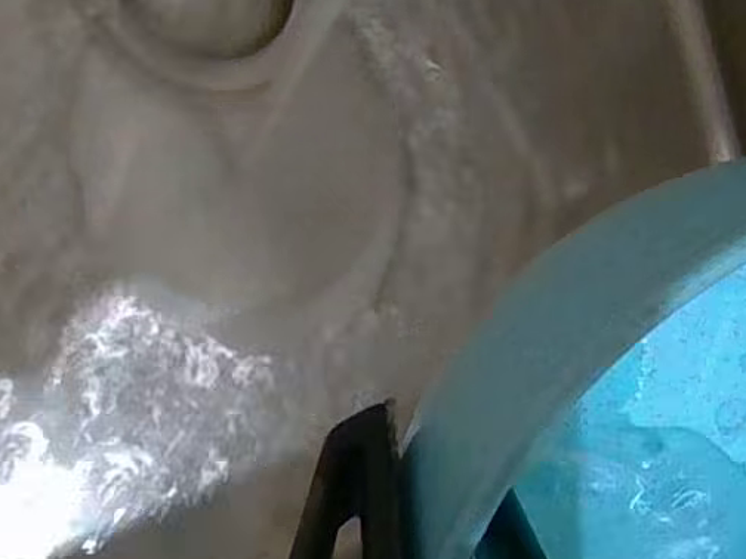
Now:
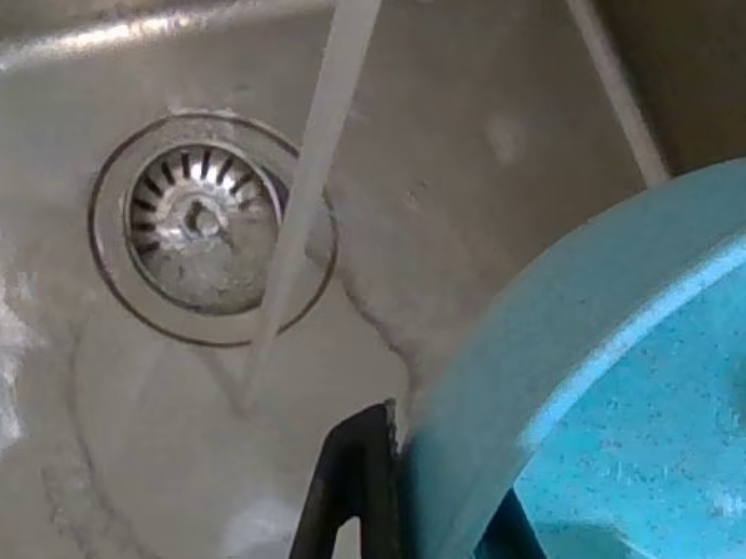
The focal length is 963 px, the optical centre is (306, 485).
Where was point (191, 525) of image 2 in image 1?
[189, 287]
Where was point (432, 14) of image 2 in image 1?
out of view
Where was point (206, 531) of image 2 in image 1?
[203, 294]
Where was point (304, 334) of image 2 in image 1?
[298, 83]
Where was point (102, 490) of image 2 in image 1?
[96, 249]
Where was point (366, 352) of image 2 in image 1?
[361, 104]
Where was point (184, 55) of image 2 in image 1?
out of view
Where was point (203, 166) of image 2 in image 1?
out of view
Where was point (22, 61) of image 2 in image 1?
out of view
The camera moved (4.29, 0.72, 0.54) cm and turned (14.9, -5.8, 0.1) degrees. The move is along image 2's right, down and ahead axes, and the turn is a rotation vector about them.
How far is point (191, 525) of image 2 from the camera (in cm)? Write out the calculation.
Match in image 1: (189, 287)
Lens distortion: small
With the camera's turn undone = (189, 287) rotated by (-14.9, 5.8, -0.1) degrees = (289, 541)
Shift in x = 289 − 191 = 98 px
Pixels from centre = 289 − 306 = -17 px
Depth = (focal length × move right − pixels from centre × move ahead) ÷ shift = (963 × 4.29 − (-17) × 0.54) ÷ 98 = (4131.27 − (-9.18)) ÷ 98 = 4140.45 ÷ 98 = 42.2 cm
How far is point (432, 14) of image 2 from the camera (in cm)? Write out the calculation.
Match in image 1: out of view, so can't triangulate
Depth by eye ≈ 49.9 cm
